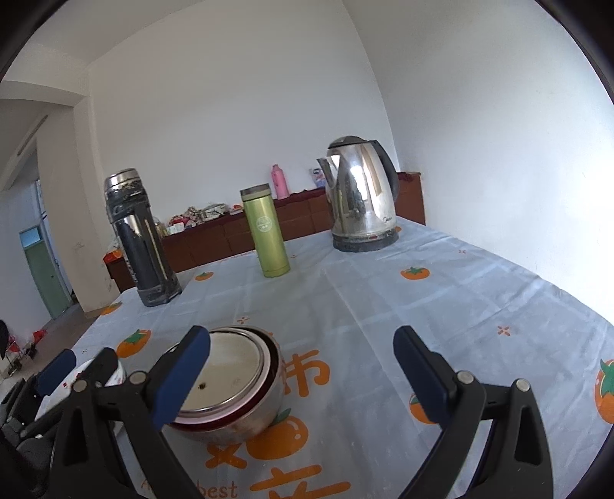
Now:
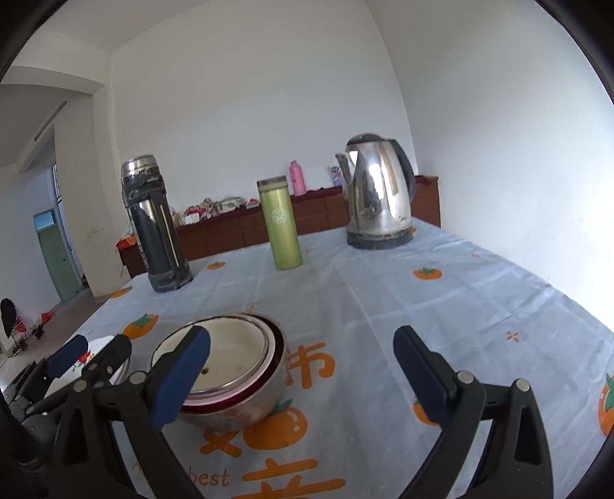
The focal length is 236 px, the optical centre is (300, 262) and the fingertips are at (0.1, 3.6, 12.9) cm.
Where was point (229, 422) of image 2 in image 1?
[232, 436]
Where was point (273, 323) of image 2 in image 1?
[266, 334]
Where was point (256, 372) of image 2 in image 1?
[254, 386]
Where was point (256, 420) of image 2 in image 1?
[258, 432]
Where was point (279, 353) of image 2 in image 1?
[275, 365]
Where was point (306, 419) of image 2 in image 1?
[307, 427]
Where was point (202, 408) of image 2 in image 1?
[204, 425]
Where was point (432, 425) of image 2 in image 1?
[430, 424]
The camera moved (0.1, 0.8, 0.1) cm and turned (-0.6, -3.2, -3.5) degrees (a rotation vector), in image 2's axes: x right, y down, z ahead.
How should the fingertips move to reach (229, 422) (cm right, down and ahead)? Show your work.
Same point in image 1: (232, 436)
Lens distortion: too large to triangulate
Estimated depth ≈ 13.2 cm
Right of the camera ≈ -4.9 cm
Down from the camera ≈ 11.2 cm
Offset = (right, down, depth) - fingertips = (-4.9, 11.2, 13.2) - (0.1, 3.6, 12.9) = (-5.0, 7.6, 0.3) cm
Between the fingers? no
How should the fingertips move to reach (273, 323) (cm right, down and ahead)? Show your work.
Same point in image 1: (266, 334)
Lens distortion: small
Without the rotation = (266, 334) rotated by (0.6, 3.2, 3.5) degrees = (275, 329)
Shift in y = 329 - 323 = 6 px, too small to triangulate
Estimated depth ≈ 20.9 cm
Right of the camera = (x - centre x) × depth / focal length = (273 - 300) × 20.9 / 236 = -2.4 cm
Down from the camera = (y - centre y) × depth / focal length = (323 - 262) × 20.9 / 236 = 5.4 cm
Offset = (right, down, depth) - fingertips = (-2.4, 5.4, 20.9) - (0.1, 3.6, 12.9) = (-2.5, 1.8, 8.0) cm
Between the fingers? no
